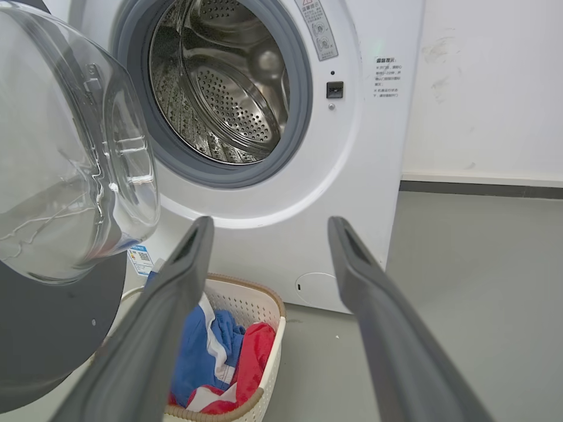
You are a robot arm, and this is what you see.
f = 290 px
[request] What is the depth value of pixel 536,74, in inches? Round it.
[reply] approx. 31 inches
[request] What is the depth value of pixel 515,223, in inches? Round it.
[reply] approx. 34 inches
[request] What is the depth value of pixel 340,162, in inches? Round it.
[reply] approx. 17 inches
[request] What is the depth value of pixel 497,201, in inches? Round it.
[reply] approx. 38 inches
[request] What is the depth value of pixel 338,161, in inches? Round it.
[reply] approx. 18 inches
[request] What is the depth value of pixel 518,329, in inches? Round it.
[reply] approx. 24 inches
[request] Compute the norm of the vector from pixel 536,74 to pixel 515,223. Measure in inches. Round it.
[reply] approx. 16 inches
